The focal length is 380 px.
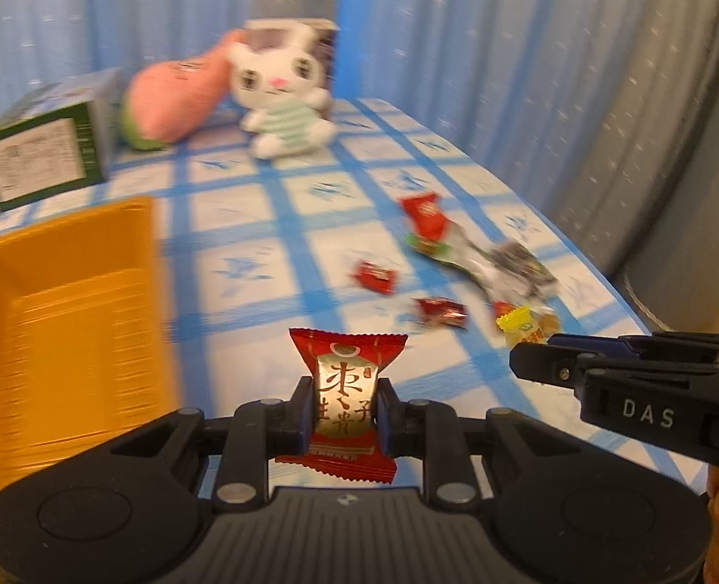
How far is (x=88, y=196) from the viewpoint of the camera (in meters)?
0.406

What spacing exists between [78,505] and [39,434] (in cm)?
26.3

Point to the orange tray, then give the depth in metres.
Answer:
(63, 329), 0.266 metres

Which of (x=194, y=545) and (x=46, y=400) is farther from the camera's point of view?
(x=46, y=400)

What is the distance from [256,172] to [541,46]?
30.63 inches

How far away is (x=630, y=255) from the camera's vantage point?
3.683 ft

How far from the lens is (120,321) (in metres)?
0.285

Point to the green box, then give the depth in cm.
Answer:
(45,148), 34.9 cm

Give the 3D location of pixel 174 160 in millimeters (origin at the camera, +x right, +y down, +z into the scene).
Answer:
(-273, -197, 485)

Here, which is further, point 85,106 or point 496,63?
point 496,63

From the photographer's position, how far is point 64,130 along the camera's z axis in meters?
0.350

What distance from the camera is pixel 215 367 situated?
274 mm

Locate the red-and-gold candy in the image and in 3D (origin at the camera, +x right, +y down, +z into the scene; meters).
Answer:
[344,394], at (-0.005, 0.039, 0.138)

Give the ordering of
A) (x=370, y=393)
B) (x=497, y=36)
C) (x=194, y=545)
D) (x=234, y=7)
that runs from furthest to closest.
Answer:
(x=497, y=36) → (x=234, y=7) → (x=370, y=393) → (x=194, y=545)

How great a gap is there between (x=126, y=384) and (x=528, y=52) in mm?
971

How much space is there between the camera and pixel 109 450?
6.6 centimetres

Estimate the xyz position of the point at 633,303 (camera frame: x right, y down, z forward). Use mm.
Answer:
(958, 38, 1059)

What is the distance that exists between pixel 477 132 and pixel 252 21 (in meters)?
0.585

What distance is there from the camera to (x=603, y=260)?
1184 mm

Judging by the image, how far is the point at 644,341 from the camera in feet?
0.521
